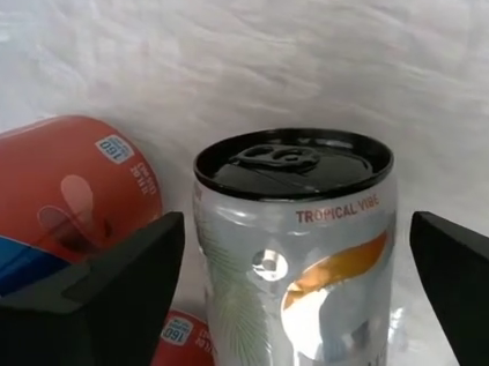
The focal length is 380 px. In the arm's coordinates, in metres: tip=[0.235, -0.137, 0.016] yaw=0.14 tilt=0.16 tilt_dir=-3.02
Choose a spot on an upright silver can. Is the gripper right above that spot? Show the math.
Upright silver can: at (294, 253)
Where the gripper would land: (294, 227)
Error right in the picture ≈ 0.002 m
Error up in the picture ≈ 0.007 m (measured in the arm's xy plane; from this camera angle, the point appears below the landing spot)
Picture right, in the arm's axes = (cos(yaw), sin(yaw)) = (cos(0.14), sin(0.14)) = (0.990, 0.140)
Picture up, in the arm's axes = (-sin(yaw), cos(yaw)) = (-0.140, 0.990)
Move = error right × picture right + error up × picture up = 0.002 × (0.990, 0.140) + 0.007 × (-0.140, 0.990) = (0.001, 0.007) m
Goal = tip + move = (0.235, -0.137) + (0.001, 0.007) = (0.236, -0.130) m
Distance to move = √(0.001² + 0.007²) = 0.007 m
Lined up (within 0.02 m)? 0.007 < 0.02, so yes
